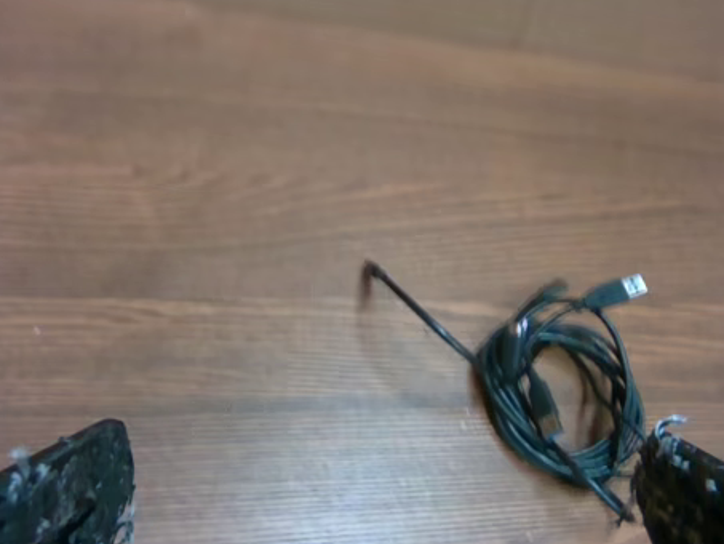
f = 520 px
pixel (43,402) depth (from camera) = 30.2 centimetres
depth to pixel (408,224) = 42.7 centimetres
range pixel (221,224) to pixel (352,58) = 26.4 centimetres
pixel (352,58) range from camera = 55.1 centimetres
